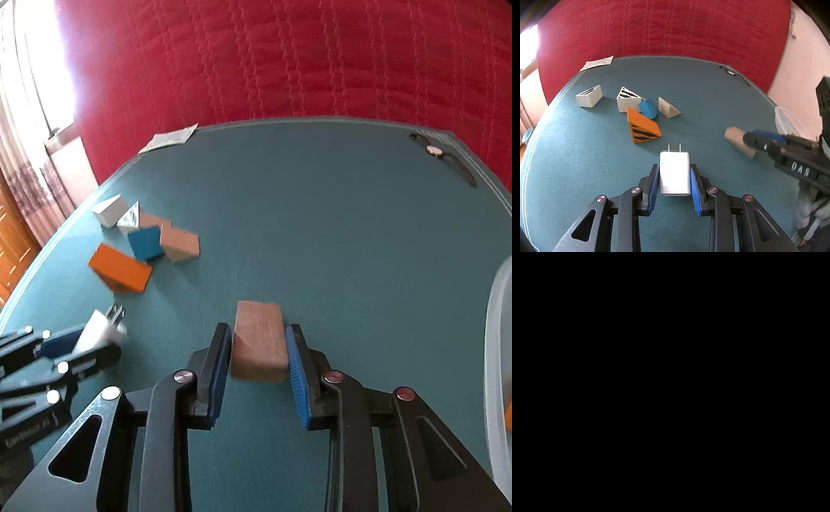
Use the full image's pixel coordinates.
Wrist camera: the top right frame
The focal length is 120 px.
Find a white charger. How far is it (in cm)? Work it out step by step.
Position in the image: (675, 173)
Edges: (659, 169), (690, 169)
Apparent size = 690 − 659 = 31 px
Physical size ≈ 2.9 cm
Distance = focal length × physical size / apparent size = 120 × 2.9 / 31 = 11.2 cm
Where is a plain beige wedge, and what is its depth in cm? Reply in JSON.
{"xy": [668, 110], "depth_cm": 18.4}
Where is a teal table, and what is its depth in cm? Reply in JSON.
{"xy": [578, 165], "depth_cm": 12.0}
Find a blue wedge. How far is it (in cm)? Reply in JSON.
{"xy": [649, 108], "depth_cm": 17.0}
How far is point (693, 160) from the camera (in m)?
0.15
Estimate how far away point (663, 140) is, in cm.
16.7
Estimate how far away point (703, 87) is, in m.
0.29
